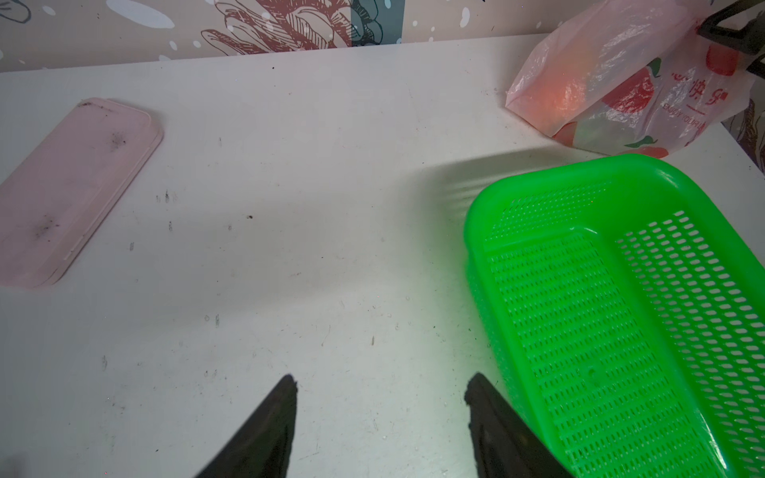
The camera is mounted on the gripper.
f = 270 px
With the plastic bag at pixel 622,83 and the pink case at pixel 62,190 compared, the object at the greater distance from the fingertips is the plastic bag.
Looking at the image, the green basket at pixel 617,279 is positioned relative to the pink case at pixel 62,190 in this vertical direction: down.
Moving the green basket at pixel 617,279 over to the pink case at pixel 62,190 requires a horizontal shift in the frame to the left.
